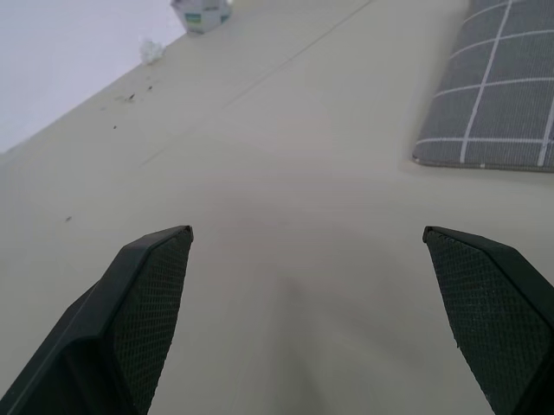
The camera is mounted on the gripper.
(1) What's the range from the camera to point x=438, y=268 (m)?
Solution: 0.097m
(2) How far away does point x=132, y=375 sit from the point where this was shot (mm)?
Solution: 63mm
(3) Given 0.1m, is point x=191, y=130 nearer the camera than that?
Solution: no
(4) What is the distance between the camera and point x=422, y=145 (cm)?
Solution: 19.1cm
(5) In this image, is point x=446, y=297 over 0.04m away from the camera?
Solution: yes
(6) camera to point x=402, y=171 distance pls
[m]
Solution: 0.188m
